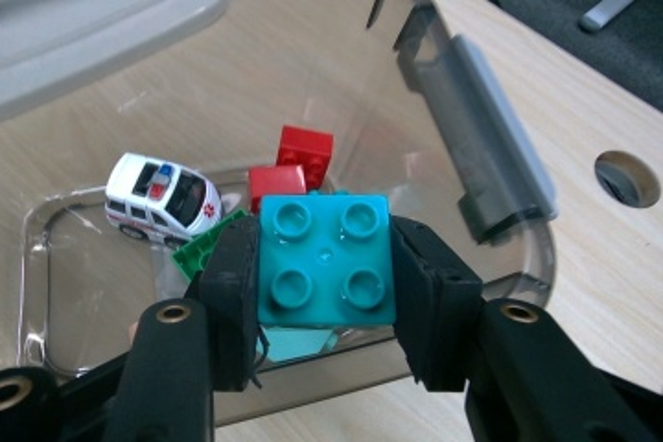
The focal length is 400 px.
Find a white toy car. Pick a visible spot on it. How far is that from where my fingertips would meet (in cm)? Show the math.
Where the fingertips would meet: pixel (320, 244), depth ≈ 11.2 cm
White toy car: pixel (162, 205), depth ≈ 21.0 cm
Ahead = object depth - fingertip depth = 21.0 - 11.2 = 9.8 cm
Right of the fingertips ≈ -7.5 cm
Down from the fingertips ≈ -1.5 cm
Straight-line distance = √(ahead² + right² + down²) = √(9.8² + (-7.5)² + (-1.5)²) = 12.4 cm
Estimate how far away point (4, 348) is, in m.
0.214
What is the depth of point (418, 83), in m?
0.166
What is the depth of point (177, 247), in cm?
23.5
